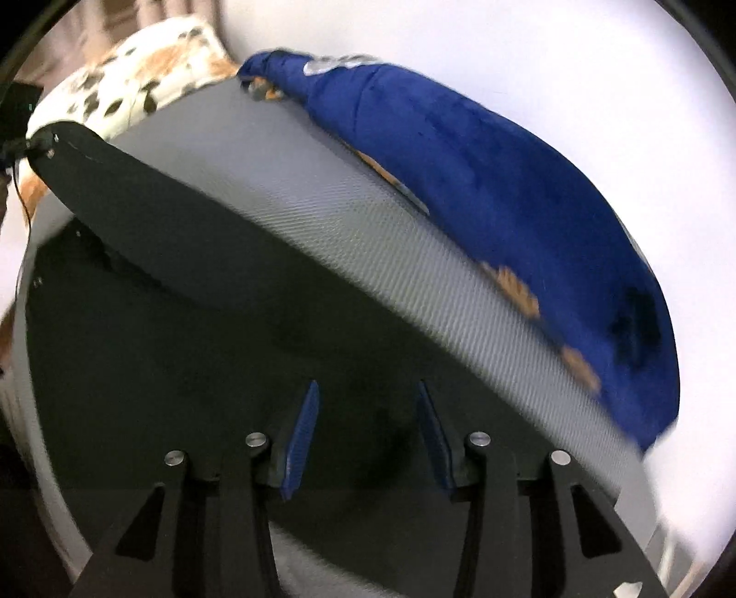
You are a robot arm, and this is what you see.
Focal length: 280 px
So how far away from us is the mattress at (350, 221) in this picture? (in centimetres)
About 26.5 centimeters.
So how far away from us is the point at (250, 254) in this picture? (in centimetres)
About 23.9 centimeters.
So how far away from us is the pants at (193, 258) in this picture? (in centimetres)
About 22.9 centimeters.
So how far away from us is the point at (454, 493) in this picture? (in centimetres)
About 6.5 centimeters.
